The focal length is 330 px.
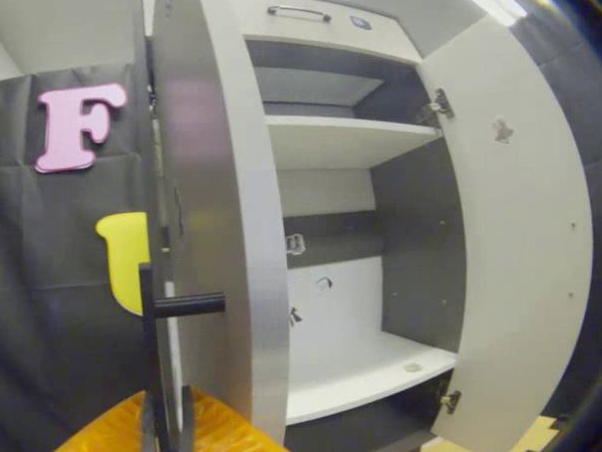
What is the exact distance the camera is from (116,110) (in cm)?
30.7

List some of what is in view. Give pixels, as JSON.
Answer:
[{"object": "cabinet", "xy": [336, 167]}]

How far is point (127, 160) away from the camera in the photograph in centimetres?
31.0

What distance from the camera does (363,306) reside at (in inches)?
14.03

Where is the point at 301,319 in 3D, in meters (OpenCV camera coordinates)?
(0.006, 0.110, 0.330)

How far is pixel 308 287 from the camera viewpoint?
335 millimetres

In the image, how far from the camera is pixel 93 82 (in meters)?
0.293

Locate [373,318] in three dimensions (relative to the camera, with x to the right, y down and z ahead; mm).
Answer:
(93, 118, 362)

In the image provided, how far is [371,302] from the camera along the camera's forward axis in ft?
1.185

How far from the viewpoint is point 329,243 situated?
345 mm

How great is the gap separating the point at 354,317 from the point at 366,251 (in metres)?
0.083

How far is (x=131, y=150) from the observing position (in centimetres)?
31.2
